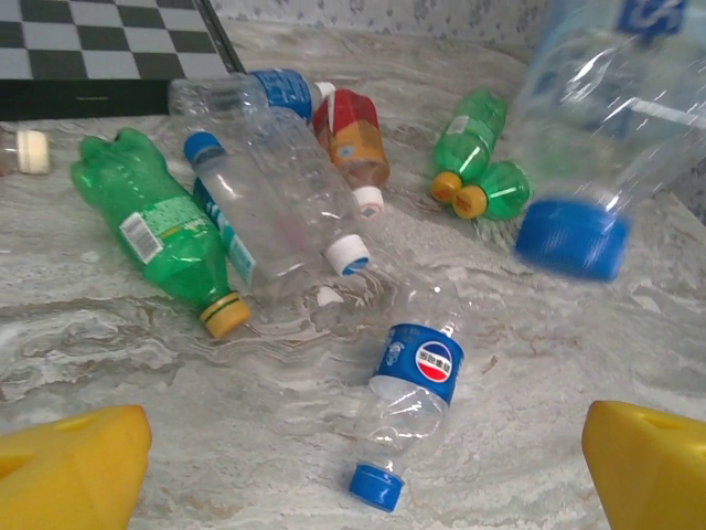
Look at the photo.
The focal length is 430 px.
1. If the robot pushed the green bottle @ (121, 176) sideways toward the orange-brown bottle @ (346, 127), would it push to the right or left, as seen by the camera?
Right
2. If I tell someone standing where the camera is to look right of the green bottle @ (121, 176) to find the orange-brown bottle @ (346, 127), is that correct advice?
Yes
